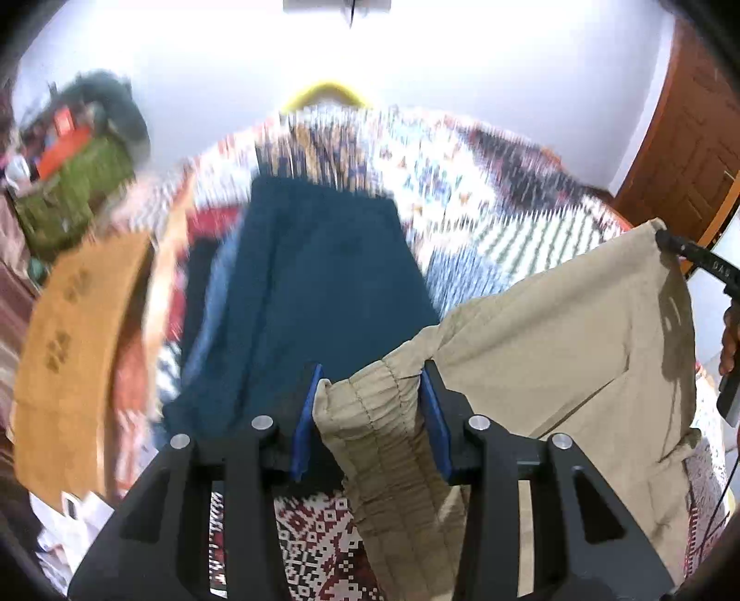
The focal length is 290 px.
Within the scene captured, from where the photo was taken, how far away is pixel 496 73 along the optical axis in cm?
92.4

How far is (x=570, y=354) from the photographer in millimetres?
137

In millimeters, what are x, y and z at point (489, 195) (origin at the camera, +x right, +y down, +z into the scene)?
(188, -165, 409)

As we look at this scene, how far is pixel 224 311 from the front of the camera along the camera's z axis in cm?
22.8

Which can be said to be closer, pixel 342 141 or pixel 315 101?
pixel 342 141

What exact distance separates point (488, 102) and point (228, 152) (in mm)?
1262

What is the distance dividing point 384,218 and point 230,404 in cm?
24.7

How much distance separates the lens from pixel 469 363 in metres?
0.137

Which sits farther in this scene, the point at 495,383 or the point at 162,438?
the point at 162,438

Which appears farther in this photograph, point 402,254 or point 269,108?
point 269,108

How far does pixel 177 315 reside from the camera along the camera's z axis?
0.266 m

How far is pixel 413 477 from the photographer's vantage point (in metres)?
0.097

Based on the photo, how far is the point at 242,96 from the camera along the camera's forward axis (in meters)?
0.872

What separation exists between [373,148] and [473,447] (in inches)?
18.21

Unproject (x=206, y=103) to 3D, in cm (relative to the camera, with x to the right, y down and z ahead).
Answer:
(-70.1, -82.4, 84.3)

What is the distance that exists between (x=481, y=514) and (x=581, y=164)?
2171 mm

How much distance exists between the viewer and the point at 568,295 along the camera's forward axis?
155 mm
